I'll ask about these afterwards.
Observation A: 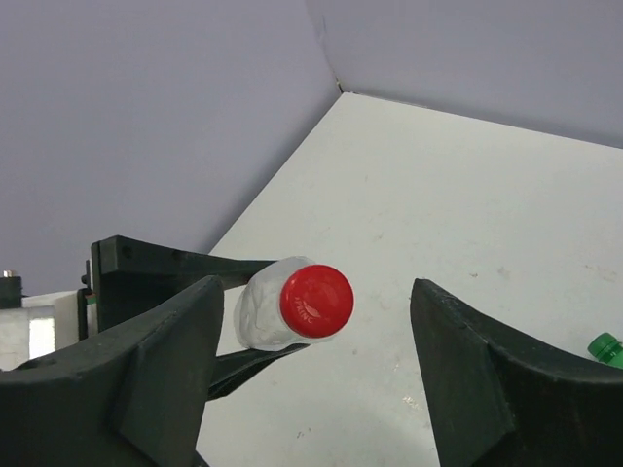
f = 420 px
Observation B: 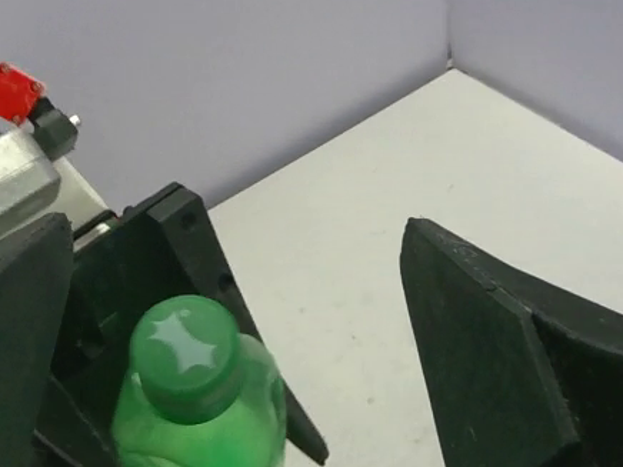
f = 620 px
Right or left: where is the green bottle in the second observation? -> left
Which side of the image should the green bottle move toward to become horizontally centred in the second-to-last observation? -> left
